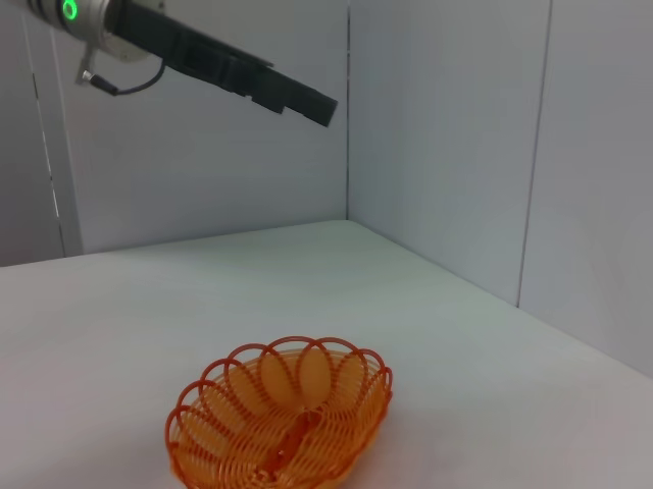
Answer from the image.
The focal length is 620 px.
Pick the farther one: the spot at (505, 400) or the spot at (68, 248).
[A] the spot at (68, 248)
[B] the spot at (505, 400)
A
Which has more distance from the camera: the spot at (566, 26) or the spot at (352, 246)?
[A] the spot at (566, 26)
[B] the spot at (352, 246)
B
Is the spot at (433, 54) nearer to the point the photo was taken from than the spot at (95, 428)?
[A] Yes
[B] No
B
